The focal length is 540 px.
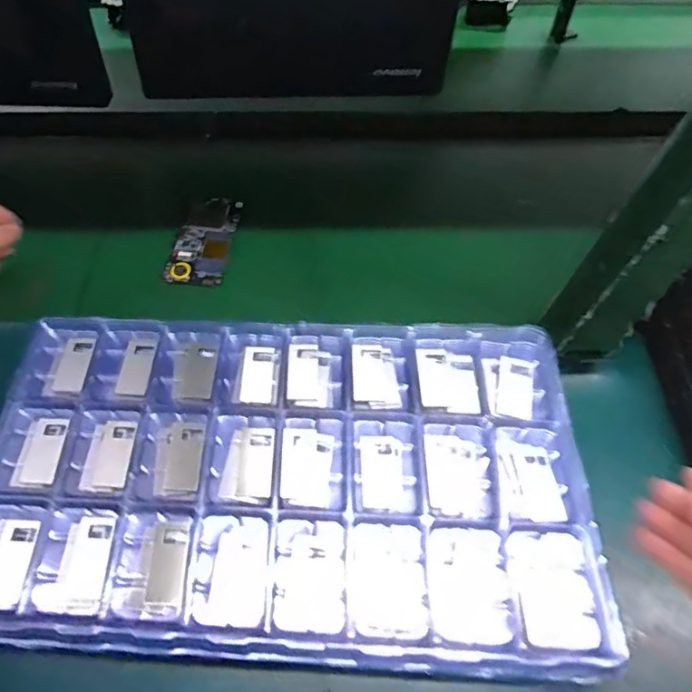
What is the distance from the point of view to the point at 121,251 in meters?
0.599

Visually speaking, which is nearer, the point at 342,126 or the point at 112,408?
the point at 112,408

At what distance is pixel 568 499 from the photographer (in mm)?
370

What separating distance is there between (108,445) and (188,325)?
0.103 m

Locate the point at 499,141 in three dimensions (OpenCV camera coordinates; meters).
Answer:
(0.207, -0.279, 0.721)

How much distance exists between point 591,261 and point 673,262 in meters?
0.055

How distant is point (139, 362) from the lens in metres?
0.388

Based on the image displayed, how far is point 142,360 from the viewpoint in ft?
1.278

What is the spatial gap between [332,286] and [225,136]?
28.4 cm

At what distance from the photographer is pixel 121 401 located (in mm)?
373

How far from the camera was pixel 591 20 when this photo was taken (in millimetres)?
812

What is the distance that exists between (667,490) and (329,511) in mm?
200

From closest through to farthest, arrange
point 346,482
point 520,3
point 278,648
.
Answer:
point 278,648, point 346,482, point 520,3

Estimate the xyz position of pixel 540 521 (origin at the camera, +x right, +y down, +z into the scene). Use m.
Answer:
(0.118, 0.105, 0.366)

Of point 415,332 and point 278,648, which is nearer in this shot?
point 278,648

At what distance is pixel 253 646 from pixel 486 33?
35.59 inches

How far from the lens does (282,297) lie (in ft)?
1.956

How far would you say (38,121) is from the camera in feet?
2.020

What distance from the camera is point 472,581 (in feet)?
1.290

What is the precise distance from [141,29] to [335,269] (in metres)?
0.353

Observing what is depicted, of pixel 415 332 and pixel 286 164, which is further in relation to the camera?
pixel 286 164

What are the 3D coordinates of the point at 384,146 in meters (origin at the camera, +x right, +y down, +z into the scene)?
(0.054, -0.287, 0.744)

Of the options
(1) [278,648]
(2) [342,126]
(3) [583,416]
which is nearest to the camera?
(1) [278,648]
